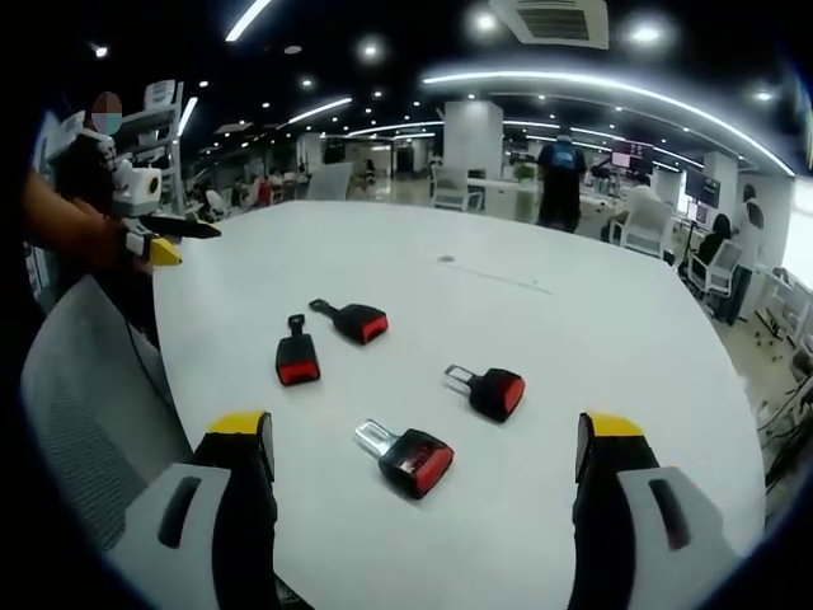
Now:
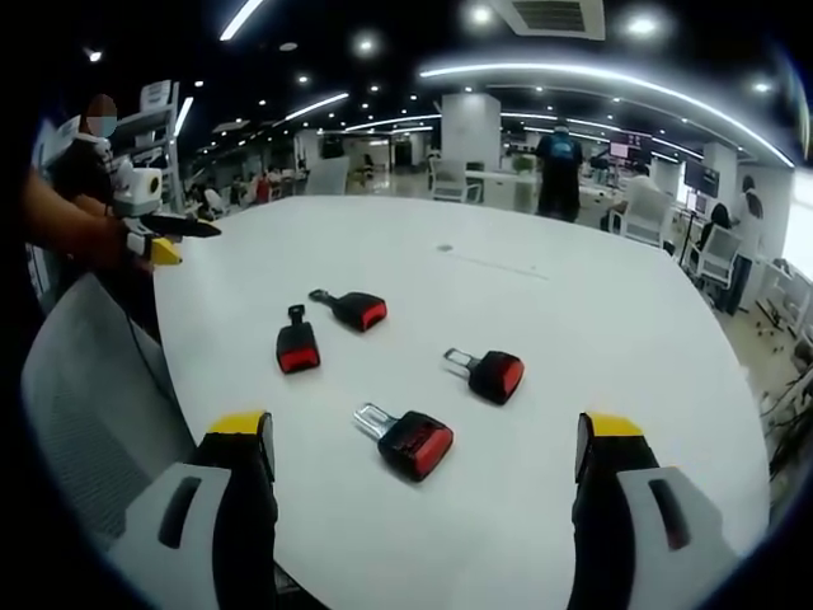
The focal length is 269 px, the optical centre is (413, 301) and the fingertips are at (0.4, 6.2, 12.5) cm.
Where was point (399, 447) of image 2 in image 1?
[400, 465]
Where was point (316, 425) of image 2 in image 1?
[317, 439]
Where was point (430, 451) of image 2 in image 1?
[430, 470]
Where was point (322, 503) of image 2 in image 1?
[322, 518]
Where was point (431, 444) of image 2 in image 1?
[431, 463]
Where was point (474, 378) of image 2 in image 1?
[475, 395]
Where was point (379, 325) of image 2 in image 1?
[380, 339]
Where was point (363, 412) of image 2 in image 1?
[364, 428]
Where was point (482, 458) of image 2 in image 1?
[481, 476]
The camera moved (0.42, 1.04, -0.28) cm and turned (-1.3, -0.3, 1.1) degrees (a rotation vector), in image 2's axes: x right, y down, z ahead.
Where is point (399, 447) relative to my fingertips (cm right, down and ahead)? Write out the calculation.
Match in image 1: (400, 465)
Lens distortion: too large to triangulate
Depth by eye ≈ 18.3 cm
Right of the camera ≈ -1.1 cm
Down from the camera ≈ 11.2 cm
From the fingertips = (right, down, depth) - fingertips = (-1.1, 11.2, 18.3) - (0.4, 6.2, 12.5) = (-1.5, 5.0, 5.8) cm
Is that point where the fingertips would close? no
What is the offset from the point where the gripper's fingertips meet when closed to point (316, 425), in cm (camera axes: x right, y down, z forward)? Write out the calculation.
Match in image 1: (317, 439)
Lens distortion: too large to triangulate
Depth by eye ≈ 22.8 cm
Right of the camera ≈ -9.4 cm
Down from the camera ≈ 12.0 cm
From the fingertips = (right, down, depth) - fingertips = (-9.4, 12.0, 22.8) - (0.4, 6.2, 12.5) = (-9.8, 5.8, 10.3) cm
Is that point where the fingertips would close? no
